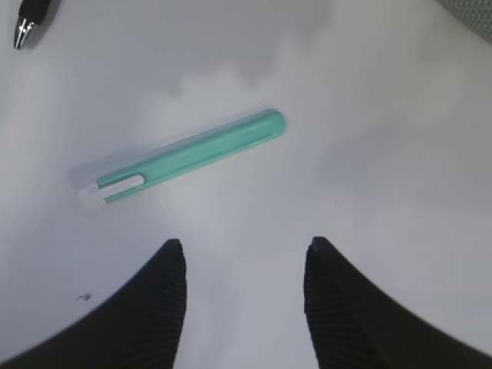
1. Distance from the jaw tips to the knife at 185,156 along the approach axis in cm? Round it.
11cm
2. Which way to the knife at 185,156 from the tool tip, left or right?
left
